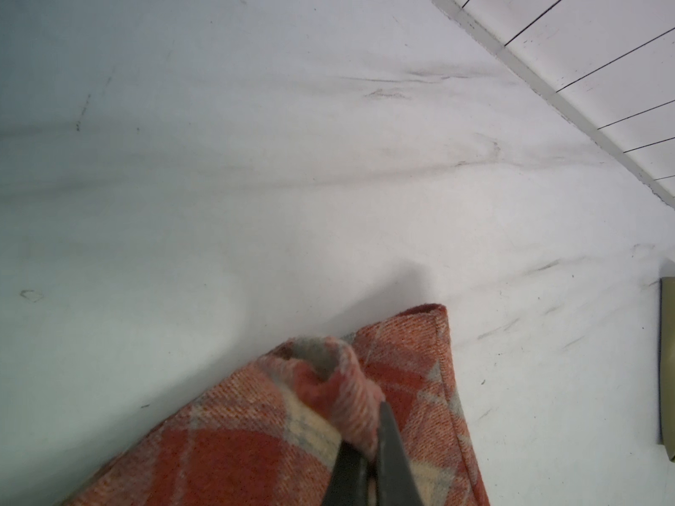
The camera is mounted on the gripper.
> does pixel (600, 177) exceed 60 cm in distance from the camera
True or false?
false
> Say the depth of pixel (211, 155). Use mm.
145
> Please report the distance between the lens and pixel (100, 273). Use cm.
13.1
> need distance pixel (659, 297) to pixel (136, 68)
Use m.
0.496
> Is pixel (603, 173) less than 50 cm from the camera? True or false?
true
